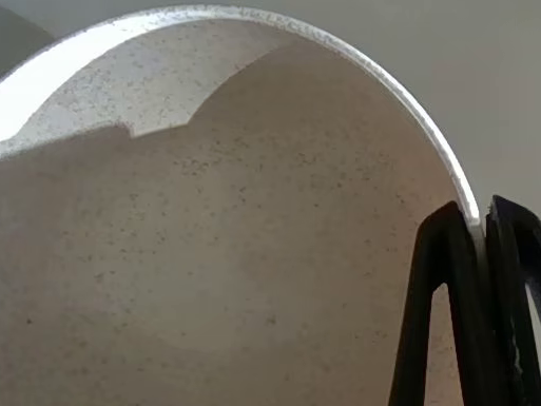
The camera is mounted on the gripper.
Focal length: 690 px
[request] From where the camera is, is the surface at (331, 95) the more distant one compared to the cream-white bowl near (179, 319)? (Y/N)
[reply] N.
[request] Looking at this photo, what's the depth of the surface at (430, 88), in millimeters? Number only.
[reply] 234
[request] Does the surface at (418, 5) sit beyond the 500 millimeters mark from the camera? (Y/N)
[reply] N.
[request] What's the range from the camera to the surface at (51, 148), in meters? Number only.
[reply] 0.183
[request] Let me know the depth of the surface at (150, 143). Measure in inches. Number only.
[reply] 7.2
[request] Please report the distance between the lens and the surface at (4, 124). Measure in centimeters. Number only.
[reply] 17.8
